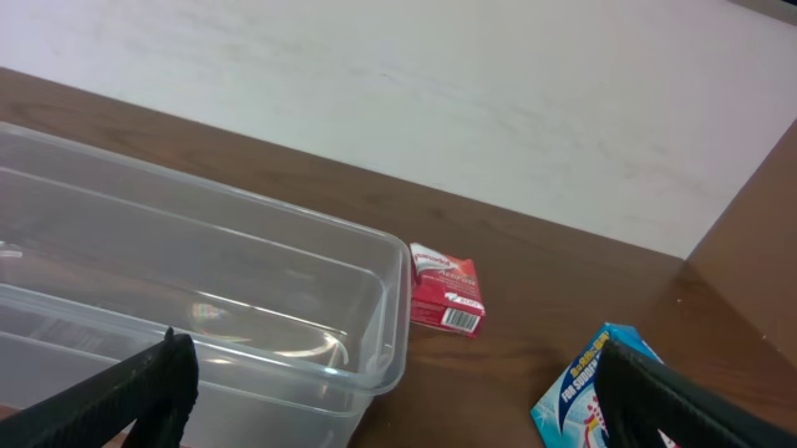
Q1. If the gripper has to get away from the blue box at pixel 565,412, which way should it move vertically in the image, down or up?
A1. Up

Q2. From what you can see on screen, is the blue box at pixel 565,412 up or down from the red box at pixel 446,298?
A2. Down

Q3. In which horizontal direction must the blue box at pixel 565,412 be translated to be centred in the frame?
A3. Left

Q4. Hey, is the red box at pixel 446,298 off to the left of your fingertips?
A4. No

